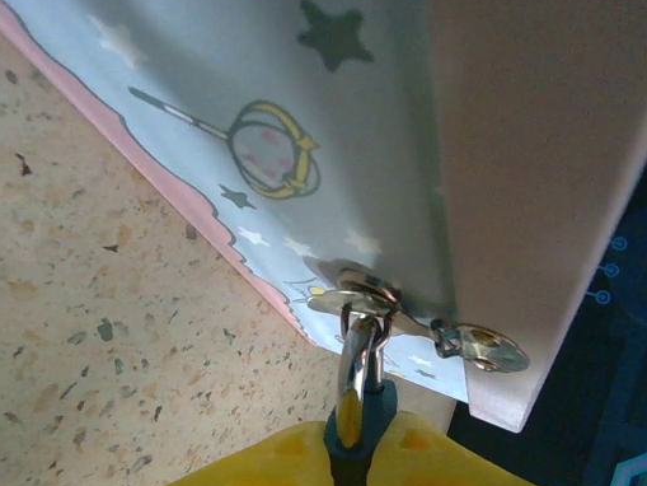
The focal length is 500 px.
> Please report the distance between the lens and the speckled tabletop at (51, 382). Write numbers in words.
Nine centimetres.
> How far does the camera sit from the pale lilac cartoon tin at (318, 64)? Write numbers in words.
Five centimetres.
> What's the distance from my viewpoint to the small dark padlock at (346, 426)? Write numbers in words.
Eight centimetres.
> For pixel (646, 41) and pixel (74, 477), which is farther from the camera?
Pixel (74, 477).
> Tell me the distance from the viewpoint to pixel (282, 138). Write numbers in words.
Six centimetres.
> what is distance of pixel (50, 139) to the camera
Write numbers in words.
Eight centimetres.
> distance from camera to pixel (117, 171)? Write numbers in words.
Nine centimetres.
> Which is farther out, pixel (632, 465) or pixel (385, 225)?
Pixel (632, 465).
